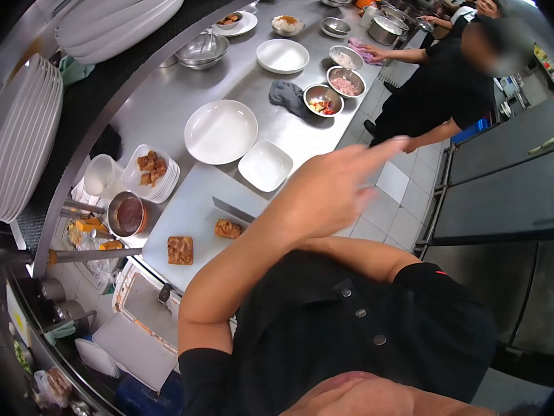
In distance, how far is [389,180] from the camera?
5.622ft

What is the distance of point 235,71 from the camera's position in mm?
773

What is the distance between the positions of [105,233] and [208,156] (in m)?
0.46

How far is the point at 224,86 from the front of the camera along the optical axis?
77.0 centimetres

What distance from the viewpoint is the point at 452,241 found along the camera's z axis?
57.13 inches

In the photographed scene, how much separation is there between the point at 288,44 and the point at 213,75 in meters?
0.38

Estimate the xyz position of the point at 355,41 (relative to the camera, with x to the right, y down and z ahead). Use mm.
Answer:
(436, -948, 868)

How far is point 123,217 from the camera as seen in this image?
1.994 feet

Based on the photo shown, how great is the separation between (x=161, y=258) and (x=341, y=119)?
838mm

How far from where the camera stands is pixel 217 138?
0.66 m

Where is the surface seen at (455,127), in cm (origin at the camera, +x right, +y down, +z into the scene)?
(88.2, -40.6, 72.0)

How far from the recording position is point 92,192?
61.1 centimetres

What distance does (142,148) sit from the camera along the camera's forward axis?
55.8 centimetres

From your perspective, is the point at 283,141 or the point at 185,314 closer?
the point at 185,314

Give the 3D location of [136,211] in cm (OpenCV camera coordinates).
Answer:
(-49.3, 0.9, 62.7)

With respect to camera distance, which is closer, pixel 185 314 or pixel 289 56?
pixel 185 314

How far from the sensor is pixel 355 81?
767 mm

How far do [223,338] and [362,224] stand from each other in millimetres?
1541

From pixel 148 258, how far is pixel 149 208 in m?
0.18

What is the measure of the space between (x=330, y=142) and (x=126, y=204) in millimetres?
792
